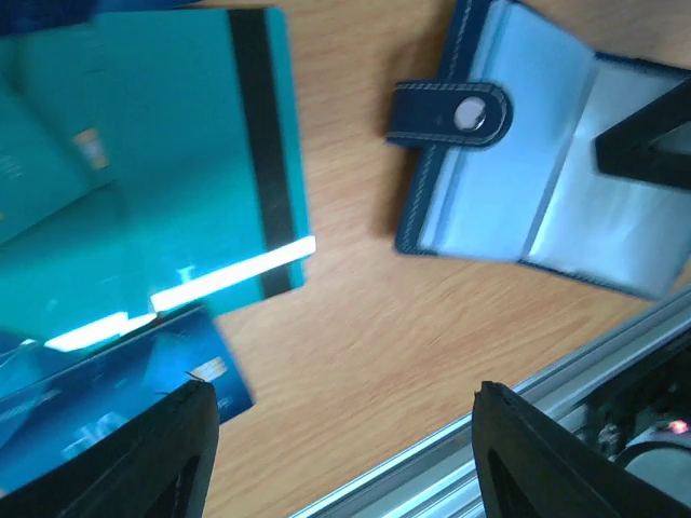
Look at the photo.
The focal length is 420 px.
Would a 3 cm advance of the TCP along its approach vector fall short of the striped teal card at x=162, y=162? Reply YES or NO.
YES
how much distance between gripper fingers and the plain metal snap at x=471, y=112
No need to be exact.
10 cm
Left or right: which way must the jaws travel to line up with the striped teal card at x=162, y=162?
left
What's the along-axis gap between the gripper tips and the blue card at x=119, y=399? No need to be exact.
4 cm
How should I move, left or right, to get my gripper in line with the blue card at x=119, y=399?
left
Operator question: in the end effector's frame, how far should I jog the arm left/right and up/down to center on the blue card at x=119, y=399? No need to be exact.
8 cm left, 4 cm down
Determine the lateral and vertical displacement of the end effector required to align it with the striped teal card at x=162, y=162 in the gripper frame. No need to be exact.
6 cm left, 4 cm up
